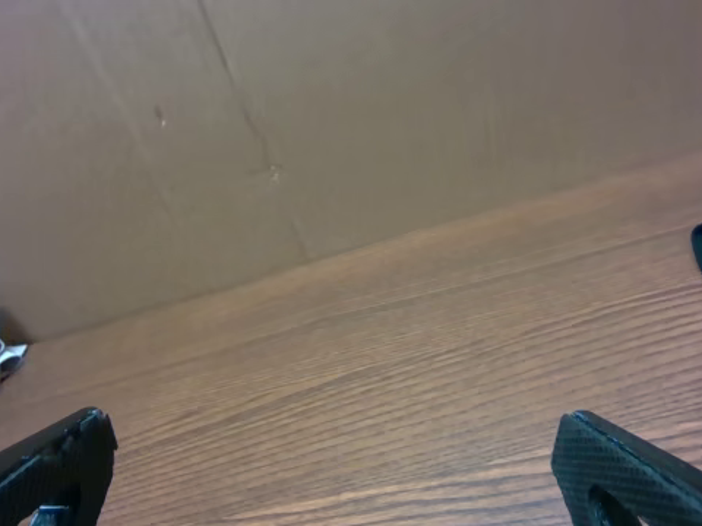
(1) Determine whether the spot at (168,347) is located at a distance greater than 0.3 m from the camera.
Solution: Yes.
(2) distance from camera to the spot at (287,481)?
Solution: Approximately 0.331 m.
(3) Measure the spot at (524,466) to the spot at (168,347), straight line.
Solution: roughly 0.427 m
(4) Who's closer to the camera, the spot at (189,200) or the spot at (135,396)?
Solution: the spot at (135,396)
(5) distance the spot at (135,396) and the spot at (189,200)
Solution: Roughly 0.252 m in a straight line.
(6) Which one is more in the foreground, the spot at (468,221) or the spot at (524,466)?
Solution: The nearer one is the spot at (524,466).
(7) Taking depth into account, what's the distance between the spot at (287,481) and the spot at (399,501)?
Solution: It comes to 0.085 m.
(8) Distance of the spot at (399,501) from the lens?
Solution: Approximately 0.291 m.
